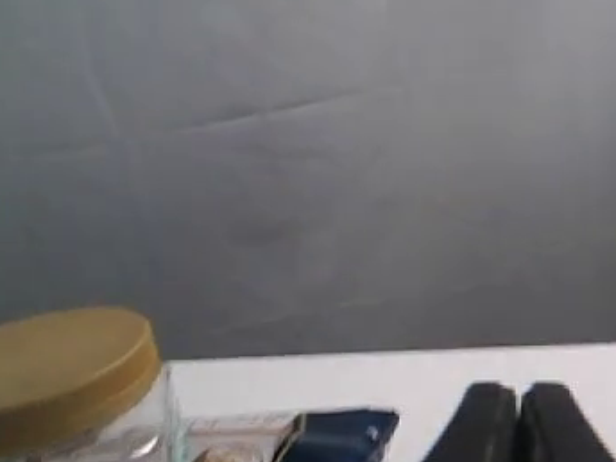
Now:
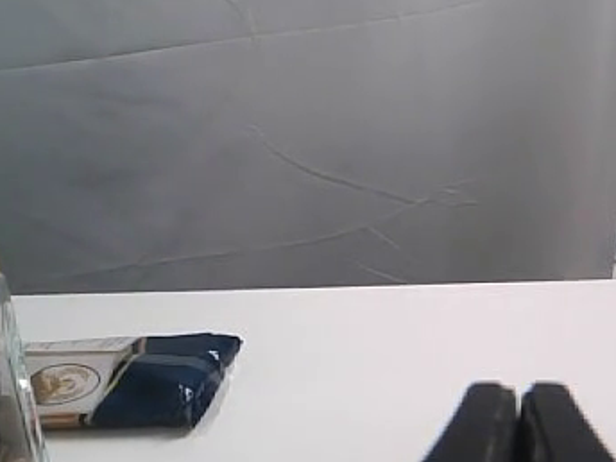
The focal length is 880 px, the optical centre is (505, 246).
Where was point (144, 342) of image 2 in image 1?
[304, 420]
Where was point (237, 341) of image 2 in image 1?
[394, 417]
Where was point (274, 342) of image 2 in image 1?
[430, 415]
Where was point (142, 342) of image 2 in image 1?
[302, 420]
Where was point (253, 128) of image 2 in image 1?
[404, 177]
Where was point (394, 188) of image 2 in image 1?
[546, 233]
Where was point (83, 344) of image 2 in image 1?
[246, 421]
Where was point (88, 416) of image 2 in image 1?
out of view
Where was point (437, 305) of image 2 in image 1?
[600, 371]
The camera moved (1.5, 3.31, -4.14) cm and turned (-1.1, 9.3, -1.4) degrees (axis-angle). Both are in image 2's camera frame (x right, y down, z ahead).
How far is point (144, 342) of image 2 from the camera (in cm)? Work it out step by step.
Match in image 1: (304, 420)
Lens distortion: small
Without the rotation = (304, 420) rotated by (1.1, -9.3, 1.4) degrees = (143, 404)
Shift in y = 404 - 342 = 62 px
Pixels from centre = 404 - 246 = 158 px
Depth = (focal length × move down - pixels from centre × move ahead) / shift = (880 × 3.31 - 158 × (-4.14)) / 62 = (2912.8 - (-654.12)) / 62 = 3566.92 / 62 = 57.5 cm
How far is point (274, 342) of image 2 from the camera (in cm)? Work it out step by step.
Match in image 1: (430, 415)
Lens distortion: small
Without the rotation = (430, 415) rotated by (1.1, -9.3, 1.4) degrees = (279, 398)
Shift in y = 398 - 342 = 56 px
Pixels from centre = 398 - 246 = 152 px
Depth = (focal length × move down - pixels from centre × move ahead) / shift = (880 × 3.31 - 152 × (-4.14)) / 56 = (2912.8 - (-629.28)) / 56 = 3542.08 / 56 = 63.3 cm
